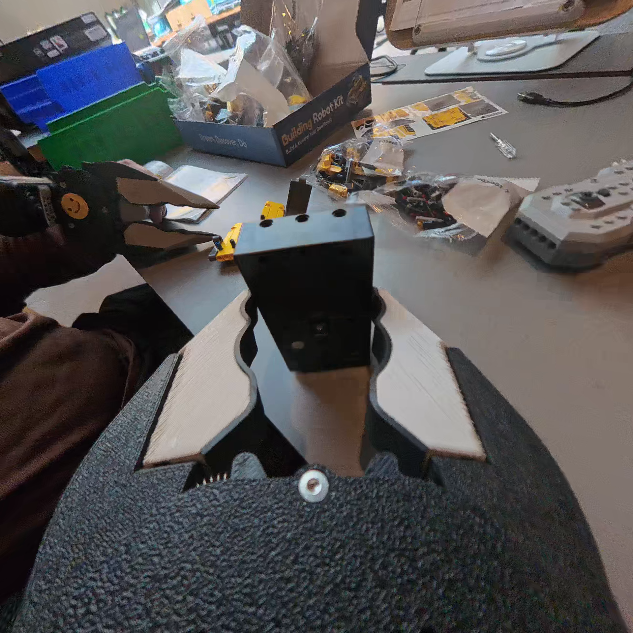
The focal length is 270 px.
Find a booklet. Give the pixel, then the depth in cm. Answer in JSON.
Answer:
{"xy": [202, 185], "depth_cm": 43.5}

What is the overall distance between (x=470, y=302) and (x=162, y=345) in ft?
1.259

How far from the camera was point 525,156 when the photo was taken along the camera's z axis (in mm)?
283

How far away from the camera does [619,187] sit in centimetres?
17.7

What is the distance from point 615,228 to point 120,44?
115.9 cm

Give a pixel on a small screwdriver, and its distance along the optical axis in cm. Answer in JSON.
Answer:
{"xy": [501, 150], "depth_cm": 29.6}

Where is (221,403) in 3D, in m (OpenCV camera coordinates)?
(-0.026, 0.024, 0.072)

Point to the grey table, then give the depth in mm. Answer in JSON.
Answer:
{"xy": [479, 325], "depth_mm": 181}

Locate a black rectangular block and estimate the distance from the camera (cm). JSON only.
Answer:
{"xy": [305, 260], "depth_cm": 10.6}

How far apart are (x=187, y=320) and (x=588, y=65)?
0.630 meters

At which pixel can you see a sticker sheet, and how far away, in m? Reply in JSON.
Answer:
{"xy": [428, 116], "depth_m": 0.397}

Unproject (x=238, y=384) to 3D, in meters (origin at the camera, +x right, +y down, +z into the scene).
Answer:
(-0.023, 0.020, 0.078)

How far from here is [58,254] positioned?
1.090ft

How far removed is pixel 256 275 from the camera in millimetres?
112

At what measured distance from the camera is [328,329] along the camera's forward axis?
0.144 meters

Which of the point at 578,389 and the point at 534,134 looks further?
the point at 534,134

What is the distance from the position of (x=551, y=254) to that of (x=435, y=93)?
42.7cm

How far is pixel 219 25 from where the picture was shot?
103.03 inches

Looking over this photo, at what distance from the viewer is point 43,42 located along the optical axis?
755 millimetres

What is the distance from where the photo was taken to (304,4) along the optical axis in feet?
1.507

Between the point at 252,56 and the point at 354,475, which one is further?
the point at 252,56

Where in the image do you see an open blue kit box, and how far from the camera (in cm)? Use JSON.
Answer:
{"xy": [274, 137], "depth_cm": 37.5}

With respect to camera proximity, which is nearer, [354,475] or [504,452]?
[504,452]
